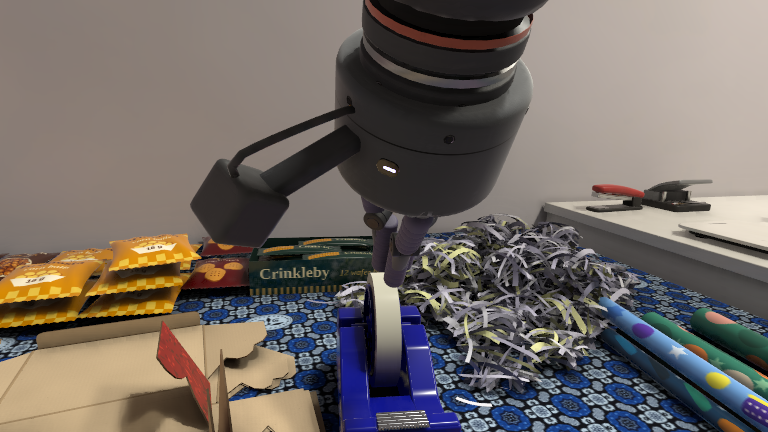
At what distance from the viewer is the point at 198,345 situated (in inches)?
17.55

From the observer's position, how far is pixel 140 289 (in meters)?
0.499

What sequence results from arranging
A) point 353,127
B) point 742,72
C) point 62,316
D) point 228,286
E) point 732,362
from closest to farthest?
point 353,127 < point 732,362 < point 62,316 < point 228,286 < point 742,72

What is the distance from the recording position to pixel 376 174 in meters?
0.175

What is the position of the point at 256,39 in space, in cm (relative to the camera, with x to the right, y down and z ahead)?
(-22.9, -31.7, 75.8)

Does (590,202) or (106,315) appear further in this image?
(590,202)

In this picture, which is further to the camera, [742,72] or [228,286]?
[742,72]

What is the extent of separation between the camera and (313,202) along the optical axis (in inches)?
33.72

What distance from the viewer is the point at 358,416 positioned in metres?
0.295

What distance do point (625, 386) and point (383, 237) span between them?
12.44 inches

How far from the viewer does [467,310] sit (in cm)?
48.0

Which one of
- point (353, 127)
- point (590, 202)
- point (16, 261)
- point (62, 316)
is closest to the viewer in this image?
point (353, 127)

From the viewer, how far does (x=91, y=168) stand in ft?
2.377

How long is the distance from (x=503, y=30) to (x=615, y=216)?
87.8cm

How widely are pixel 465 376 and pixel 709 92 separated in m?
1.165

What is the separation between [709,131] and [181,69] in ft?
4.286

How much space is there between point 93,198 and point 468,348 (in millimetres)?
685

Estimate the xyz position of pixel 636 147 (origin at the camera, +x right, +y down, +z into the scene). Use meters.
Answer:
(0.648, -0.176, 1.084)

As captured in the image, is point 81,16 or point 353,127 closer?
point 353,127

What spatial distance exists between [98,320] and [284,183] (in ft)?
1.562

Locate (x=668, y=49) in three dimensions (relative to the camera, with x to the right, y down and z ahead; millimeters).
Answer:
(704, -412, 1045)

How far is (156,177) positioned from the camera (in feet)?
2.488

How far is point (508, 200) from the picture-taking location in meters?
1.000
